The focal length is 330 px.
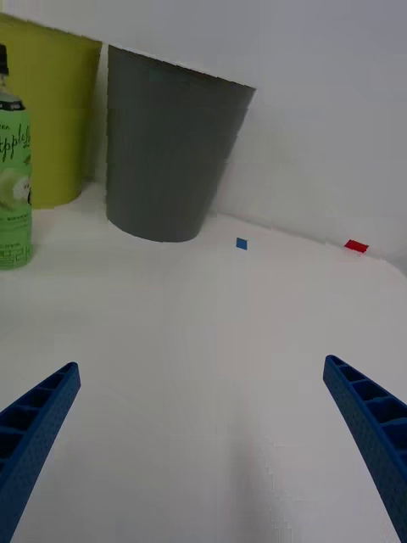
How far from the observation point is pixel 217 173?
1.553 ft

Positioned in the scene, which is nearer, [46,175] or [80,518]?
[80,518]

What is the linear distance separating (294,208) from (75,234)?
39.8 cm

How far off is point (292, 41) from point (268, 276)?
13.91 inches

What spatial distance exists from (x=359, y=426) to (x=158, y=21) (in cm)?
58.1

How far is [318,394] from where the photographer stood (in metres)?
0.32

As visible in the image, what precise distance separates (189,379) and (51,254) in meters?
0.23

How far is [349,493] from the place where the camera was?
0.24 metres

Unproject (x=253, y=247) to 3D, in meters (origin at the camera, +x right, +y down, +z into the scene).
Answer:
(0.085, -0.042, 0.558)

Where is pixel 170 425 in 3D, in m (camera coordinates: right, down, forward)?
(-0.025, 0.117, 0.254)

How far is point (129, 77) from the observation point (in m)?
0.38

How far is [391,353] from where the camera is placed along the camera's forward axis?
15.90 inches

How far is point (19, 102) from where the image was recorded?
29.3 centimetres

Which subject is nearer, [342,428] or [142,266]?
[342,428]

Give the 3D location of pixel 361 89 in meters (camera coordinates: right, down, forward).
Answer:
(0.251, -0.289, 0.520)

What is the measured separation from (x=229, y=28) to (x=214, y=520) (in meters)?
0.59

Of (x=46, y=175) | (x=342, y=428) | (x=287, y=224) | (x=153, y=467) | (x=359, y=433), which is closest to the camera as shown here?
(x=359, y=433)

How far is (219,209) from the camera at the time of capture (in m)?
0.64

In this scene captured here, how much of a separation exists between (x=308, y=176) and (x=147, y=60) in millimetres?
354

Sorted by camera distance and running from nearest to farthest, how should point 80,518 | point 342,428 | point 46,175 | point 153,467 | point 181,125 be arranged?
point 80,518, point 153,467, point 342,428, point 181,125, point 46,175

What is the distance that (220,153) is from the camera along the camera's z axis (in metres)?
0.45

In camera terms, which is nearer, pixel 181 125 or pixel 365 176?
pixel 181 125

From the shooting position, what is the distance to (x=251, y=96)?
0.42 m
